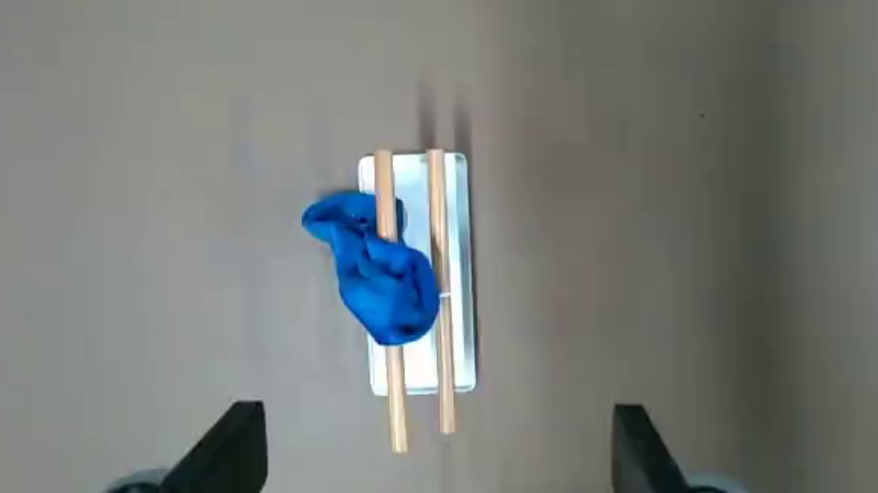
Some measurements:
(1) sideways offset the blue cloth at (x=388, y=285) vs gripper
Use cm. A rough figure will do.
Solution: left: 6 cm
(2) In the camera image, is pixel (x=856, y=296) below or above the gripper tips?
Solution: above
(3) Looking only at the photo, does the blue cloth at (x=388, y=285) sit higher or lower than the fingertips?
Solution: higher
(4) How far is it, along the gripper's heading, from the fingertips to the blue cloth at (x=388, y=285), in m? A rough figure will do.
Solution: 0.28 m
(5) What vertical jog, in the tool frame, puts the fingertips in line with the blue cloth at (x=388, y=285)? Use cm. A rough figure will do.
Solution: down: 3 cm
